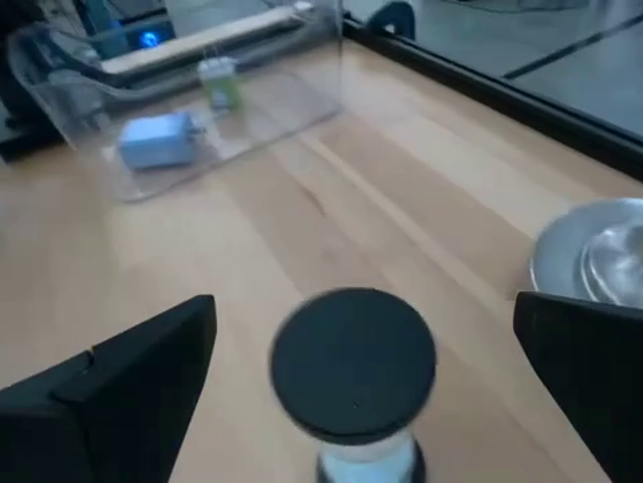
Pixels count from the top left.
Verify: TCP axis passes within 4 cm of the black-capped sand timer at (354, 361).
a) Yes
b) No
a)
